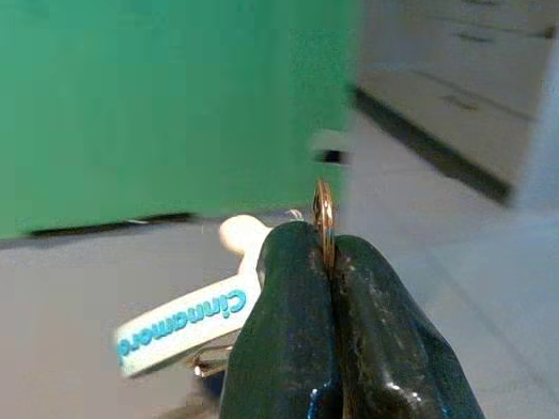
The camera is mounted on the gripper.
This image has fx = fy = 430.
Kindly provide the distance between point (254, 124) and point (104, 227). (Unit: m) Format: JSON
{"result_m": 0.216}
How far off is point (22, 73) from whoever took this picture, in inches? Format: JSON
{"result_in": 16.4}
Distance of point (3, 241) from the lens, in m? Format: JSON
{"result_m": 0.497}
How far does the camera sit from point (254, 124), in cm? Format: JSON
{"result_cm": 47.8}
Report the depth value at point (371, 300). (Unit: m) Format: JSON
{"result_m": 0.067}
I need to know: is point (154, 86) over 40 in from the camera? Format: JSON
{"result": false}
